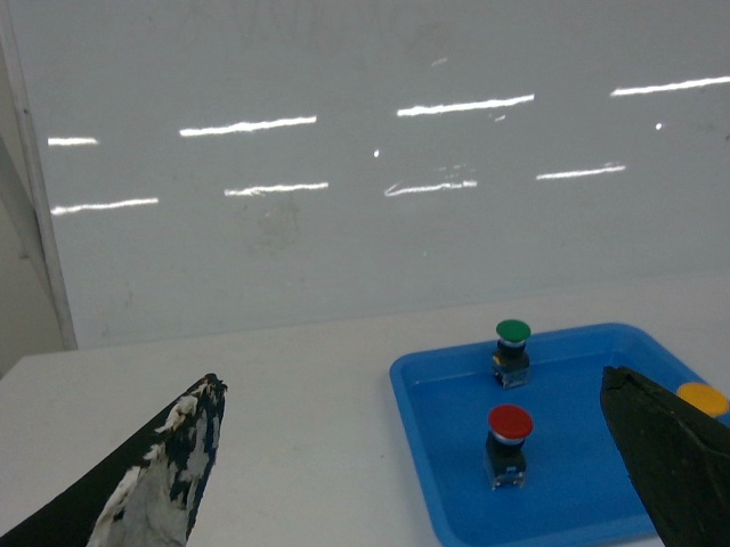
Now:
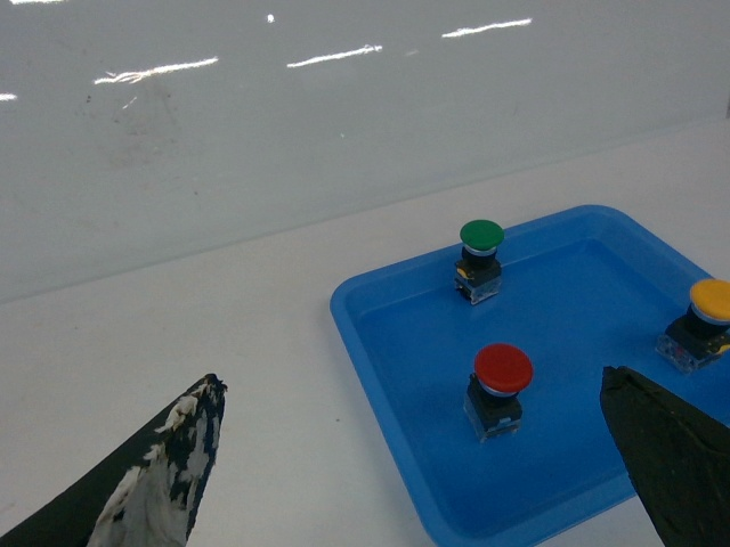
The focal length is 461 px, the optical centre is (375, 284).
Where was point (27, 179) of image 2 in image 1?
[192, 256]
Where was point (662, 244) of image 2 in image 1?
[674, 360]
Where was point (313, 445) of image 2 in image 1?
[360, 471]
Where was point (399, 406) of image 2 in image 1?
[432, 453]
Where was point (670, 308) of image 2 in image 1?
hidden
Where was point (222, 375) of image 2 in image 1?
[300, 412]
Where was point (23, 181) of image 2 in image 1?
[189, 258]
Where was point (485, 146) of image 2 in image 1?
[535, 269]
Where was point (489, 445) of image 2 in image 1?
[500, 492]
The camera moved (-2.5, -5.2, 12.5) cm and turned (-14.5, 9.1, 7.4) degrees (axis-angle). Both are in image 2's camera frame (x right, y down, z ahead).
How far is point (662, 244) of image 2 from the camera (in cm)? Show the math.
Match in image 1: (674, 360)
Lens distortion: small
Corrected for the turn = (674, 360) rotated by (14.5, -9.1, -7.4) degrees = (578, 210)
Shift in x = 578 - 662 = -84 px
Pixels from centre = 578 - 375 = 203 px
Depth = (focal length * move right - pixels from centre * move ahead) / shift = (461 * (-2.5) - 203 * 12.5) / (-84) = (-1152.5 - 2537.5) / (-84) = -3690 / (-84) = 43.9 cm
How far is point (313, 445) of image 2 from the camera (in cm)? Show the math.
Match in image 1: (360, 471)
Lens distortion: small
Corrected for the turn = (360, 471) rotated by (14.5, -9.1, -7.4) degrees = (305, 352)
Shift in y = 352 - 445 = -93 px
Pixels from centre = 352 - 284 = 68 px
Depth = (focal length * move down - pixels from centre * move ahead) / shift = (461 * (-5.2) - 68 * 12.5) / (-93) = (-2397.2 - 850) / (-93) = -3247.2 / (-93) = 34.9 cm
